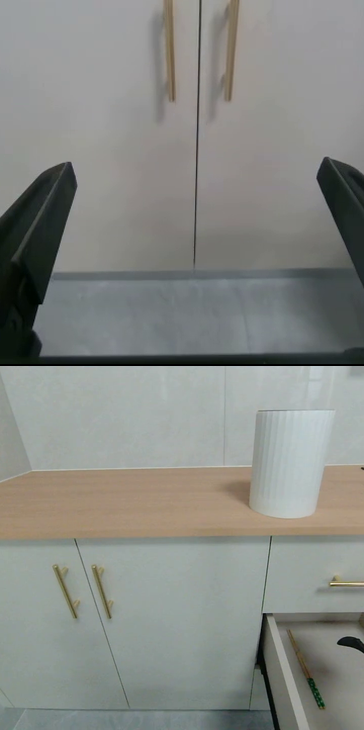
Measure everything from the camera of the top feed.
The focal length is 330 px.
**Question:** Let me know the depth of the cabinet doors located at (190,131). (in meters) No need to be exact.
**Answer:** 0.55 m

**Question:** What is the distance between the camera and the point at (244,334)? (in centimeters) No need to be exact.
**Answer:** 80 cm

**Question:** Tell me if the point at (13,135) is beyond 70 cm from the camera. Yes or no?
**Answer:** No

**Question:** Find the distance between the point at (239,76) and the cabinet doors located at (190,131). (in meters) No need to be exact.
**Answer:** 0.12 m

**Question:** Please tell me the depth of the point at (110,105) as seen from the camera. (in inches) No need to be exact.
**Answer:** 20 in

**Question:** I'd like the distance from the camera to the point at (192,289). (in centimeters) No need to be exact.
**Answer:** 88 cm

